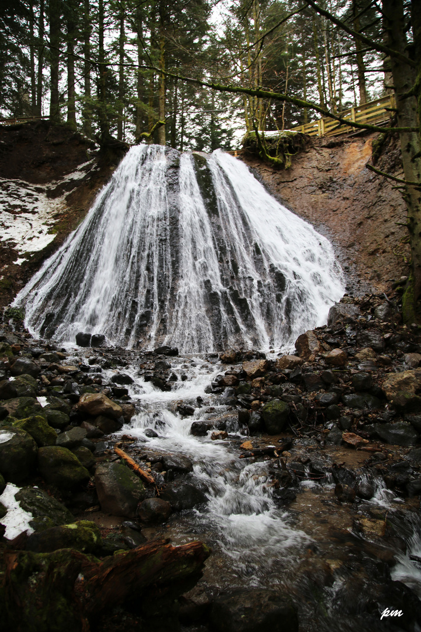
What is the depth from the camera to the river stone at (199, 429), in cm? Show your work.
Edge pixels: (190, 428), (211, 428)
True size across the line of sight ≈ 29.2 cm
Size in pixels = 211 - 190 = 21 px
Focal length ≈ 320 px
Distance from the camera = focal length * true size / size in pixels = 320 * 29.2 / 21 = 445.0 cm
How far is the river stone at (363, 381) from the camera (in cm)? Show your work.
Edge pixels: (351, 381), (372, 381)
True size across the line of sight ≈ 31.4 cm
Size in pixels = 372 - 351 = 21 px
Distance from the camera = focal length * true size / size in pixels = 320 * 31.4 / 21 = 478.5 cm
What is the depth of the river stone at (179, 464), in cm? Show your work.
Edge pixels: (162, 463), (192, 463)
True size across the line of sight ≈ 31.6 cm
Size in pixels = 192 - 162 = 30 px
Distance from the camera = focal length * true size / size in pixels = 320 * 31.6 / 30 = 337.1 cm
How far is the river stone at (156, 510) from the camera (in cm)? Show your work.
Edge pixels: (137, 510), (171, 510)
True size across the line of sight ≈ 28.8 cm
Size in pixels = 171 - 137 = 34 px
Distance from the camera = focal length * true size / size in pixels = 320 * 28.8 / 34 = 271.1 cm
